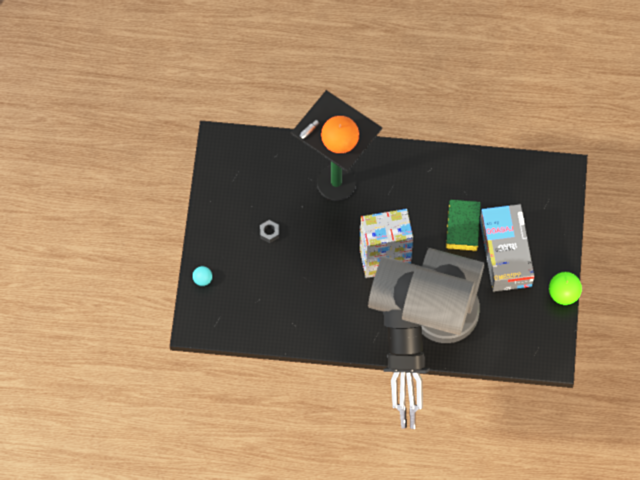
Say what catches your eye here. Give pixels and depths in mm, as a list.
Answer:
- sponge (463, 225): 4613 mm
- nut (267, 226): 4634 mm

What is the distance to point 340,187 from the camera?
467.1 cm

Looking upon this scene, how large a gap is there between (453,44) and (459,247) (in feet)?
4.26

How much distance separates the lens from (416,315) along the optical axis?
13.676ft

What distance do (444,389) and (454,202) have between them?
91.4 cm

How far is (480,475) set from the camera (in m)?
5.34

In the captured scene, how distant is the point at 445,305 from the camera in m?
4.15

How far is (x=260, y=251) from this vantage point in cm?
462.5

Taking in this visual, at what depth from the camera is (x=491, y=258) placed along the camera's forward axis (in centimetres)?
454.8

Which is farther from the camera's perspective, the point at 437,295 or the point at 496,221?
the point at 496,221

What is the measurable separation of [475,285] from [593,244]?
129.1 cm

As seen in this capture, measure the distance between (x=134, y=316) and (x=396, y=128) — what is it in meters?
0.84

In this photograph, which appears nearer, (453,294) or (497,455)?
(453,294)

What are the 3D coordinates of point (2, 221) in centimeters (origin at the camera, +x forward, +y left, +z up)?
(560.9, 81.1, 4.7)

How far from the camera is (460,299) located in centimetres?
414.7

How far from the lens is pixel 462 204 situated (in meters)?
4.63

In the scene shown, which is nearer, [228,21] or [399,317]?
[399,317]

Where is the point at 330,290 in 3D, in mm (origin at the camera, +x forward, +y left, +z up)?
(4590, -22, -106)
